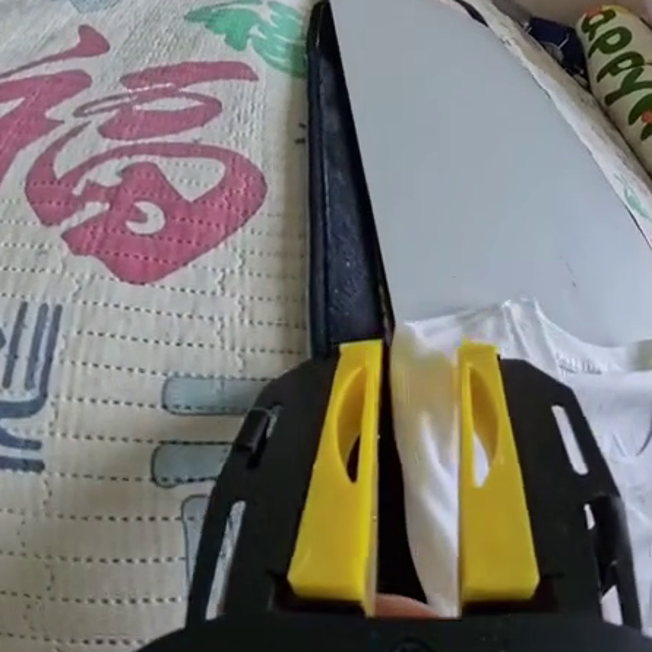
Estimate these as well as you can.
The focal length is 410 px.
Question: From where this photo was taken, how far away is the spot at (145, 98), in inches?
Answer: 11.9 inches.

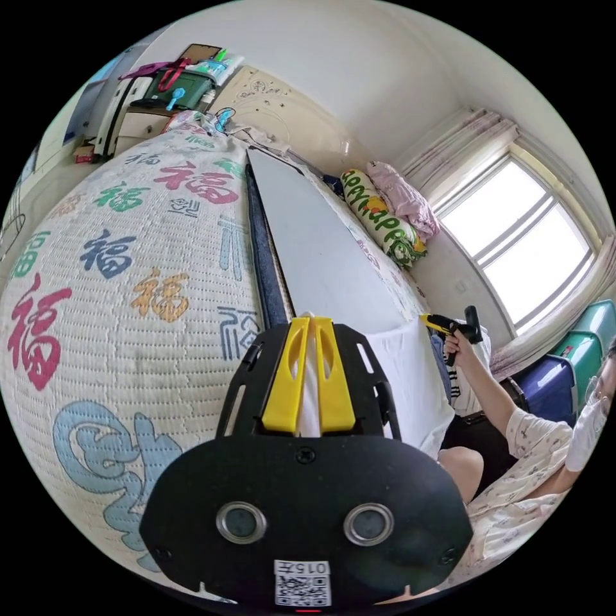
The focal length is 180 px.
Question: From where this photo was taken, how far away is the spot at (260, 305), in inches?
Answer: 12.0 inches.

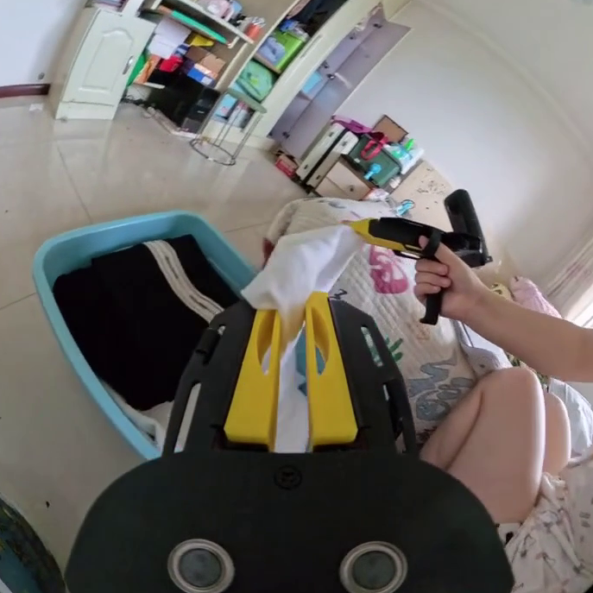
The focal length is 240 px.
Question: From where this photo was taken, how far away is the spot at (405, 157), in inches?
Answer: 98.9 inches.

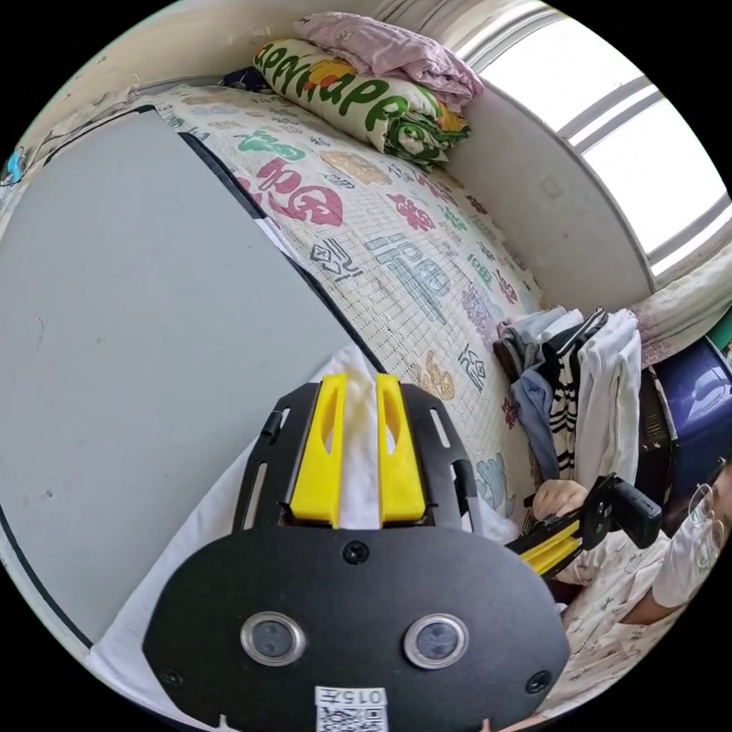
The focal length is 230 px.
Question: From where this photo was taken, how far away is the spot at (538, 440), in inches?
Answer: 17.4 inches.

